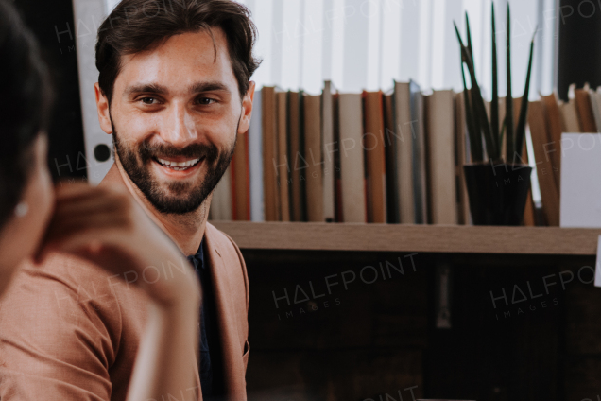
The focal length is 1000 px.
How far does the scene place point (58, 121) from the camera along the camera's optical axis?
196 cm

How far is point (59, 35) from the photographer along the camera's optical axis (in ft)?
6.39

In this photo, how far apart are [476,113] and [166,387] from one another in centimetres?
115

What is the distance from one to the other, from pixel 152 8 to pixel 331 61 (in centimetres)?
75

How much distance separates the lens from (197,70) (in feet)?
5.78

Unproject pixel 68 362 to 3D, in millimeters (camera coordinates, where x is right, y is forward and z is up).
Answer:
(-335, 1431, -234)

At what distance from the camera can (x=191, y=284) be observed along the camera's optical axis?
98 centimetres

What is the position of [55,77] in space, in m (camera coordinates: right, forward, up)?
(-0.23, 0.95, 0.12)

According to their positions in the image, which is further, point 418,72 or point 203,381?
point 418,72

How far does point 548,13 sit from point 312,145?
2.43 ft

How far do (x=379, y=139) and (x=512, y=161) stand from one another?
0.87ft

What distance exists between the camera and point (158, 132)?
1775 millimetres

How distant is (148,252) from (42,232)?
0.10 metres

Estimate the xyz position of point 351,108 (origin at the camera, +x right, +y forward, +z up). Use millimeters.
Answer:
(101, 2034, 185)

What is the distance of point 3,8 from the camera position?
783mm

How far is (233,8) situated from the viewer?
1804mm

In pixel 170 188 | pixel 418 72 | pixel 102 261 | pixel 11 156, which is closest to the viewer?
pixel 11 156

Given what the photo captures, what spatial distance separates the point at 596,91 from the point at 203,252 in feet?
2.87

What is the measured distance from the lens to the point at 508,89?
6.45 feet

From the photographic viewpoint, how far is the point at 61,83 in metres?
1.99

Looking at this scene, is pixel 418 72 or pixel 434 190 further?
pixel 418 72

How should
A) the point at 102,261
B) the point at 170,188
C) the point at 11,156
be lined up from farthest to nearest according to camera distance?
1. the point at 170,188
2. the point at 102,261
3. the point at 11,156
